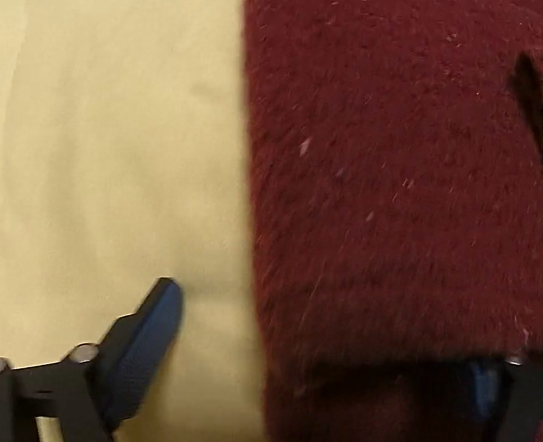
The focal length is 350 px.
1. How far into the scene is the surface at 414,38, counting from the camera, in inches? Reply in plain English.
The z-distance from the camera to the surface at 414,38 is 4.2 in.
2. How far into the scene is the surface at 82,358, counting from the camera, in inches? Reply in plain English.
The z-distance from the camera to the surface at 82,358 is 2.8 in.
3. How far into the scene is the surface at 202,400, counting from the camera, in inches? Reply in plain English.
The z-distance from the camera to the surface at 202,400 is 3.7 in.
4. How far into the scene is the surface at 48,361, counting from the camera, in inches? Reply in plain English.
The z-distance from the camera to the surface at 48,361 is 3.8 in.
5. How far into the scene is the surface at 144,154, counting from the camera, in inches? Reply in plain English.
The z-distance from the camera to the surface at 144,154 is 4.7 in.
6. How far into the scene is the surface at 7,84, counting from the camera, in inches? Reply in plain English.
The z-distance from the camera to the surface at 7,84 is 5.4 in.
